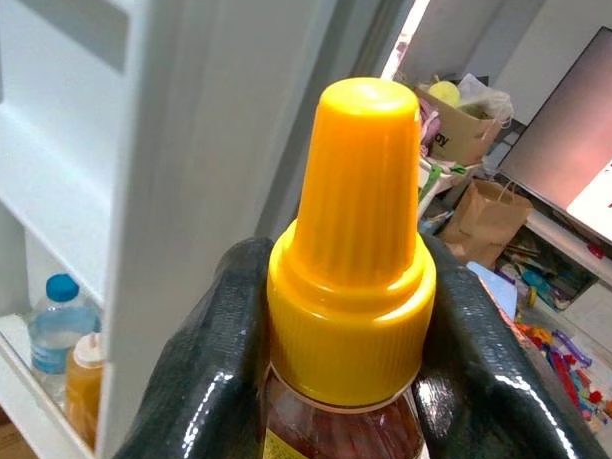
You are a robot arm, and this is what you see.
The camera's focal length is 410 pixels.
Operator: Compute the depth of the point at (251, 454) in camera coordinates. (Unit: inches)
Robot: 2.5
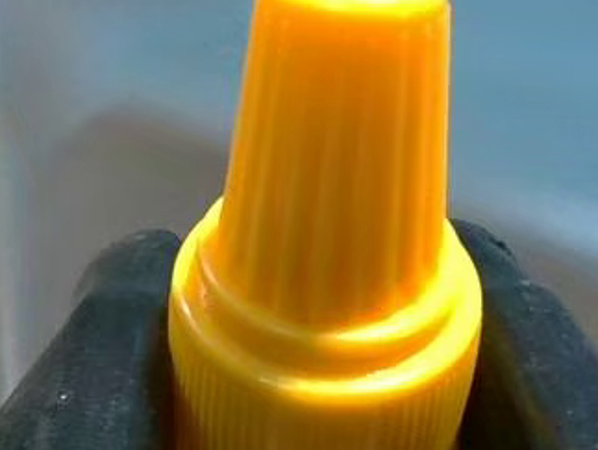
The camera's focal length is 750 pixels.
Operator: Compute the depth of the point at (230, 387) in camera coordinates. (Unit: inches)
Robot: 2.5
